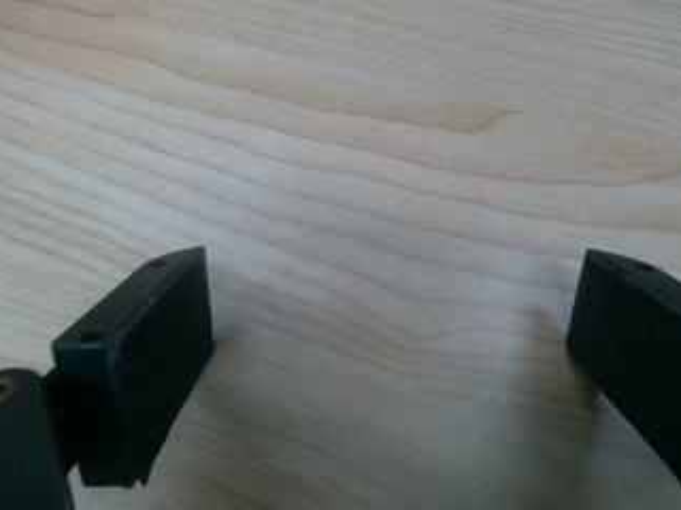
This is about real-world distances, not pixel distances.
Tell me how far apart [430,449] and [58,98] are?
14.2 centimetres

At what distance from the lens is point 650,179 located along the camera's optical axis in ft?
0.40

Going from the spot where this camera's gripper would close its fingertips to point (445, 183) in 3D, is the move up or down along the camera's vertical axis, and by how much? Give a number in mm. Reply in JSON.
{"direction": "up", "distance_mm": 25}

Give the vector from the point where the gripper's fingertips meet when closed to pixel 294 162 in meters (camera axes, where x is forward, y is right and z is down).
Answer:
(0.014, -0.022, -0.032)

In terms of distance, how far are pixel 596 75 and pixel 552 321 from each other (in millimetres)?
85

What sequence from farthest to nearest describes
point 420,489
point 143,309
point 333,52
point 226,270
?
point 333,52, point 226,270, point 420,489, point 143,309

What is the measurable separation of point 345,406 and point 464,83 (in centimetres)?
10.1

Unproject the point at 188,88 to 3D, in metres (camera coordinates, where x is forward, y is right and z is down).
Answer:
(0.140, -0.046, -0.051)

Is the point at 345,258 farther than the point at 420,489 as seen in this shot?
Yes

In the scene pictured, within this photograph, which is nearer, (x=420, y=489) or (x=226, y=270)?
(x=420, y=489)

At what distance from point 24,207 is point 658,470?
0.16 metres

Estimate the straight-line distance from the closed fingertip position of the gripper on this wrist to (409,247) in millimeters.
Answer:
11

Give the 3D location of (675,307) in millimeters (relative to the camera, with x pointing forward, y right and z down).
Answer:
(66, 48, 8)

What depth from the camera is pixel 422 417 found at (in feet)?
0.31

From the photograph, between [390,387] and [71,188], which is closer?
[390,387]

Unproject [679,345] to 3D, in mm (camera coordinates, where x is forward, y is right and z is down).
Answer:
(65, 48, 13)

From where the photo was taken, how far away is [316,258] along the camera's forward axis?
0.368ft

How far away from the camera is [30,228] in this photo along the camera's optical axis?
4.63 inches

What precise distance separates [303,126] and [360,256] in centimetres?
4.5

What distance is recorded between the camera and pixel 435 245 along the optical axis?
0.11m

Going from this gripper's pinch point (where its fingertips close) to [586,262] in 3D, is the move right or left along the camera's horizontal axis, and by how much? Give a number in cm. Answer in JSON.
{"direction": "right", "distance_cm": 3.6}

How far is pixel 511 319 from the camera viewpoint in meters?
0.10

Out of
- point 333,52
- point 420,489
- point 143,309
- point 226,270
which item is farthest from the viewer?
point 333,52

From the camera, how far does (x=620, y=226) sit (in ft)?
0.38

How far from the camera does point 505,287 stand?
108 millimetres

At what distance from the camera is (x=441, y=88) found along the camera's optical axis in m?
0.14
